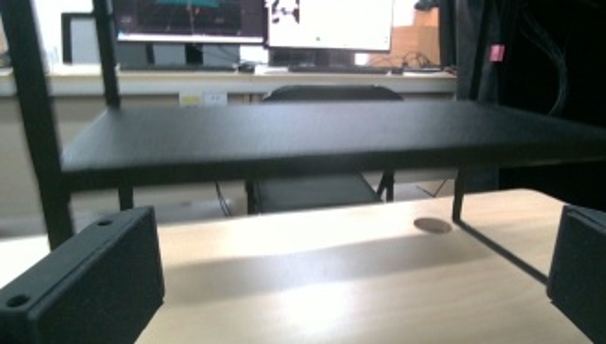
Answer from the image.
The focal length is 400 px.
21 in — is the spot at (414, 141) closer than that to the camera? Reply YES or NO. YES
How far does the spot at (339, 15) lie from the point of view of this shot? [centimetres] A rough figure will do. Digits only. 179
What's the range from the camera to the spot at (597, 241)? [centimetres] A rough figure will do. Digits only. 8
